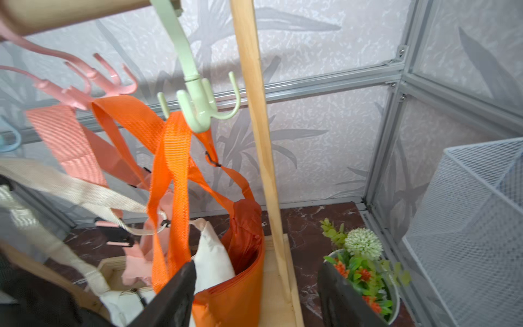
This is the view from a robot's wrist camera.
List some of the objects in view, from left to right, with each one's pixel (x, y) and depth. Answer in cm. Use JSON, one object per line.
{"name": "pink plastic hook", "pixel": [73, 97], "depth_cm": 22.1}
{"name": "pink plastic hook", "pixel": [111, 89], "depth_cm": 22.0}
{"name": "green plastic hook", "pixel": [198, 105], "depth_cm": 18.2}
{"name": "white bag", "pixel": [213, 266], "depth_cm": 34.5}
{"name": "orange bag", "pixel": [234, 302], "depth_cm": 28.0}
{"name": "potted artificial flower", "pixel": [356, 257], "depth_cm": 31.7}

